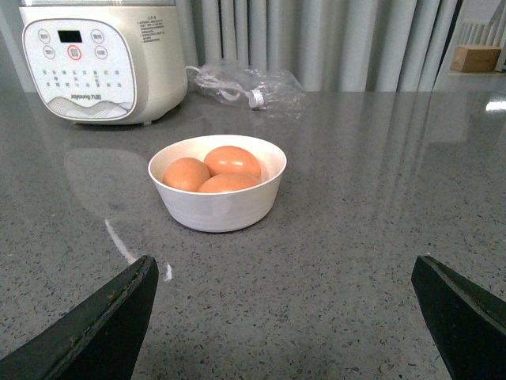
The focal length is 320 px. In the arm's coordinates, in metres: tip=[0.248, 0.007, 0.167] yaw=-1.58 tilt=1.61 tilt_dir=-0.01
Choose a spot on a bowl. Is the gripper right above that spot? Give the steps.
Bowl: at (227, 211)
Where the gripper would land: below the image
Error right in the image ≈ -0.029 m
Error up in the image ≈ 0.125 m
Image right, in the arm's axes = (cos(yaw), sin(yaw)) = (cos(-1.58), sin(-1.58)) = (-0.009, -1.000)
Image up, in the arm's axes = (-sin(yaw), cos(yaw)) = (1.000, -0.009)
Move = error right × image right + error up × image up = -0.029 × (-0.009, -1.000) + 0.125 × (1.000, -0.009) = (0.125, 0.028) m
Target = tip + move = (0.248, 0.007) + (0.125, 0.028) = (0.373, 0.035) m
Distance to move = √(0.125² + 0.028²) = 0.128 m
Lined up (within 0.02 m)? 0.128 ≥ 0.02, so no
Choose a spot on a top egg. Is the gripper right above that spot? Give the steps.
Top egg: at (227, 158)
Where the gripper would land: below the image
Error right in the image ≈ -0.034 m
Error up in the image ≈ 0.196 m
Image right, in the arm's axes = (cos(yaw), sin(yaw)) = (cos(-1.58), sin(-1.58)) = (-0.009, -1.000)
Image up, in the arm's axes = (-sin(yaw), cos(yaw)) = (1.000, -0.009)
Move = error right × image right + error up × image up = -0.034 × (-0.009, -1.000) + 0.196 × (1.000, -0.009) = (0.196, 0.032) m
Target = tip + move = (0.248, 0.007) + (0.196, 0.032) = (0.444, 0.039) m
Distance to move = √(0.196² + 0.032²) = 0.199 m
Lined up (within 0.02 m)? 0.199 ≥ 0.02, so no
